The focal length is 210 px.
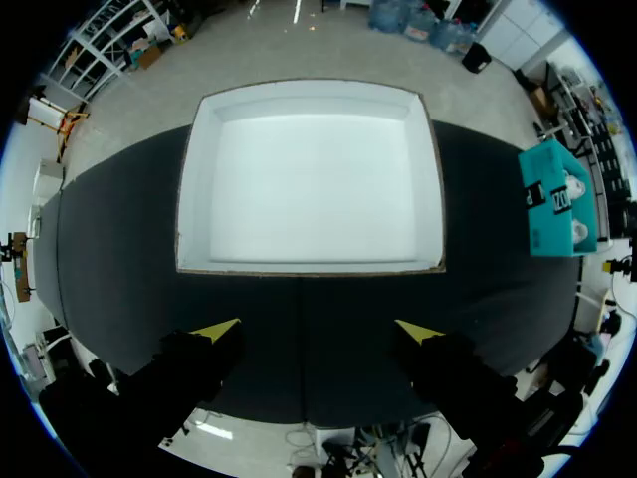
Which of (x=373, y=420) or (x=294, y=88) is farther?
(x=373, y=420)

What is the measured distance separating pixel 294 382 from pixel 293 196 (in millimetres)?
357

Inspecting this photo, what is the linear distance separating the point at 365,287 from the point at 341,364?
0.159m

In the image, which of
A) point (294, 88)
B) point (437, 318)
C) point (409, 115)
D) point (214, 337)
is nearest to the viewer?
point (214, 337)

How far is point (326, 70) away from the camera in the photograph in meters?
0.410

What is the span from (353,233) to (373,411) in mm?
400

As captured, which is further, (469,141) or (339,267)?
(469,141)

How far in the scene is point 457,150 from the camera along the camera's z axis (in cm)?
35.1

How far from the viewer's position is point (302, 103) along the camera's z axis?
12.62 inches

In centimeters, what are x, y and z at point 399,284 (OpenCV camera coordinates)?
(14.3, 7.1, 35.0)

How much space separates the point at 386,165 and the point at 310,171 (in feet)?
0.459

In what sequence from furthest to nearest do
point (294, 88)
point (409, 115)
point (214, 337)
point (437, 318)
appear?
point (437, 318), point (409, 115), point (294, 88), point (214, 337)

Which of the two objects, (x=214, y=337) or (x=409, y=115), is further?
(x=409, y=115)

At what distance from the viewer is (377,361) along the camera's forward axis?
1.150 ft

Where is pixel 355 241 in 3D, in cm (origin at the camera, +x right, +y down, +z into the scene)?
(6.2, -0.5, 35.1)

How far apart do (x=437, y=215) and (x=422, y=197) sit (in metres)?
0.060

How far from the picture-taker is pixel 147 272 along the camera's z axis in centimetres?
35.3

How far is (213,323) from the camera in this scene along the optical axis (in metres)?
0.351

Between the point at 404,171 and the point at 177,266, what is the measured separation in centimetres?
40.9

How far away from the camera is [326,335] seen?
35.1 centimetres

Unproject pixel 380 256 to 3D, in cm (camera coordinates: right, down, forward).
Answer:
(10.6, 2.1, 35.0)

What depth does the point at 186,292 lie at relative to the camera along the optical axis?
0.352 meters

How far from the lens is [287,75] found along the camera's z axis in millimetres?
409
